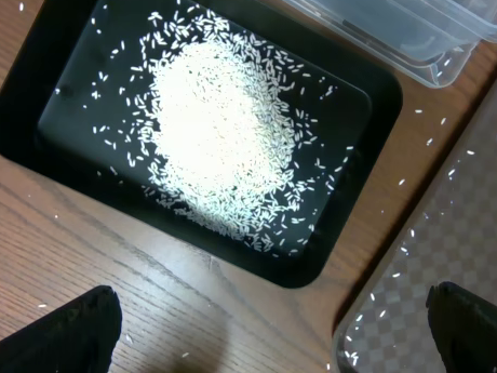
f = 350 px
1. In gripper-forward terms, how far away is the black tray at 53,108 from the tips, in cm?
21.3
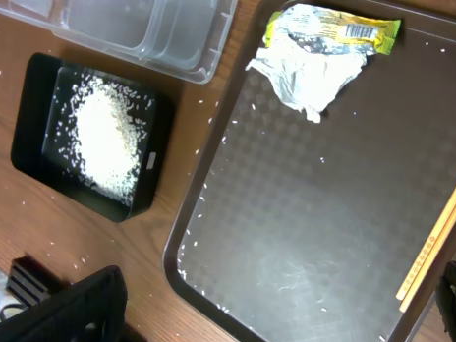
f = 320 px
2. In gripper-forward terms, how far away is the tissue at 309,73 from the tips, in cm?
27.7
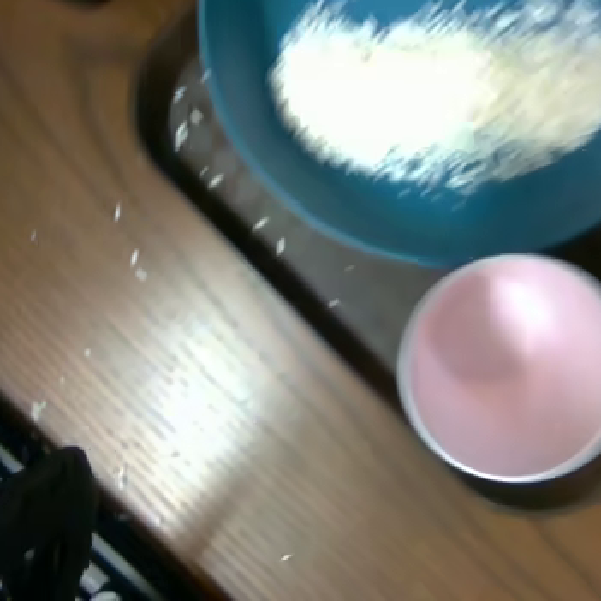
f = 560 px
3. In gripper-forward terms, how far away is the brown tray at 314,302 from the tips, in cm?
17.4
